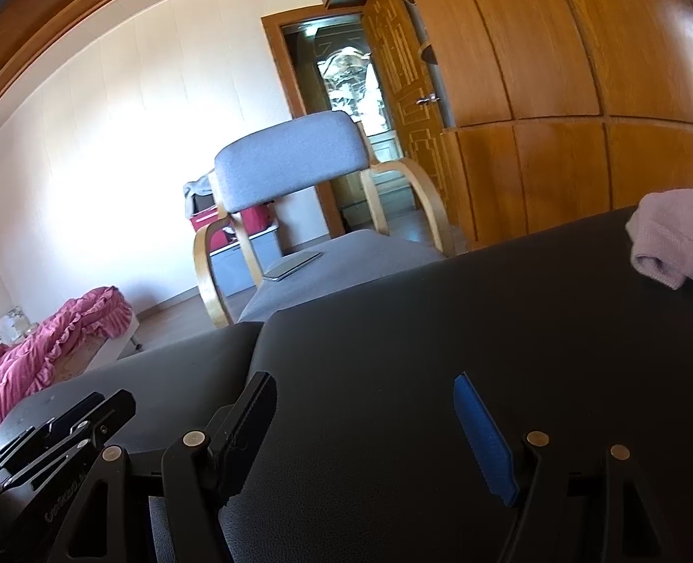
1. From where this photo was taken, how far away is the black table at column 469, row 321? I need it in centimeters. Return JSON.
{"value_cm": 26.2}
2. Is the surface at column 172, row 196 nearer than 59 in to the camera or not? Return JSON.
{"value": false}
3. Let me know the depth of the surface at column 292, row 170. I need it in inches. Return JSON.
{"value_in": 34.7}
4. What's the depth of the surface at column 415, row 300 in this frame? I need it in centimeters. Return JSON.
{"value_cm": 32.3}
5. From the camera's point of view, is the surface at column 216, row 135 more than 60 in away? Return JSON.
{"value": true}
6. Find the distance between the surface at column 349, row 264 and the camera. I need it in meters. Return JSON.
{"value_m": 0.696}
